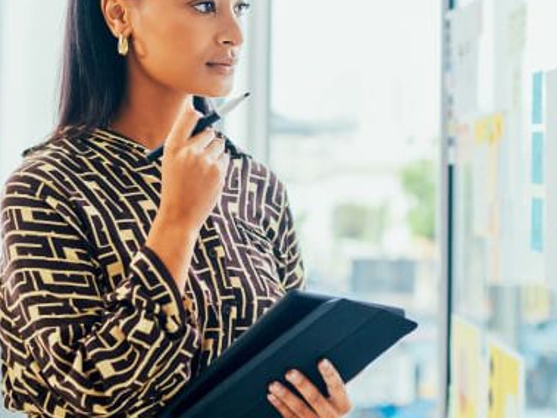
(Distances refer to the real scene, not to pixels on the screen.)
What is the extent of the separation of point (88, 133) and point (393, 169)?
51.2 inches

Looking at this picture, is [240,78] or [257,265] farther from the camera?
[240,78]

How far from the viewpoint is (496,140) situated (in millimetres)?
1415

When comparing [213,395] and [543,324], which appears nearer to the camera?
[213,395]

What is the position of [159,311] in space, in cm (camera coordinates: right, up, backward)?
(-12, -11, -102)

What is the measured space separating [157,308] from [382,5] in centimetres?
147

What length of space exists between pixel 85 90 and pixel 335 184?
48.3 inches

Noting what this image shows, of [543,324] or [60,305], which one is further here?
[543,324]

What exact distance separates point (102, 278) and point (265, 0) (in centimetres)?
127

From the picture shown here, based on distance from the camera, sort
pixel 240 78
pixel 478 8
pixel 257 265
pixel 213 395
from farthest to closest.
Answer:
pixel 240 78 → pixel 478 8 → pixel 257 265 → pixel 213 395

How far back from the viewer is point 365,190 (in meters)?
2.41

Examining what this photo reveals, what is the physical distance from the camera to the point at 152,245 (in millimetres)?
1052

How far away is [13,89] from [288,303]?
4.94 ft

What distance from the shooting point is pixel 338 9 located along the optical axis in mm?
2319

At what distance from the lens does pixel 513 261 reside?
1358mm

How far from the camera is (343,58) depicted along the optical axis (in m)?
2.33

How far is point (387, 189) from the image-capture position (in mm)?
2413

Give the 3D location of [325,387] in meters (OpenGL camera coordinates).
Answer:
(0.05, -0.20, -1.11)

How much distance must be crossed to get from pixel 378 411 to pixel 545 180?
1.47 metres

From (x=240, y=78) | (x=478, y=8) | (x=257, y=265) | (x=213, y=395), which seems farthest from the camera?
(x=240, y=78)

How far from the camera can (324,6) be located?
231cm

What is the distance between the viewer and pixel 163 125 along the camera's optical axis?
126cm

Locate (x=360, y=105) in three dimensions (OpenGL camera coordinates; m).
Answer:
(0.20, 0.26, -2.36)
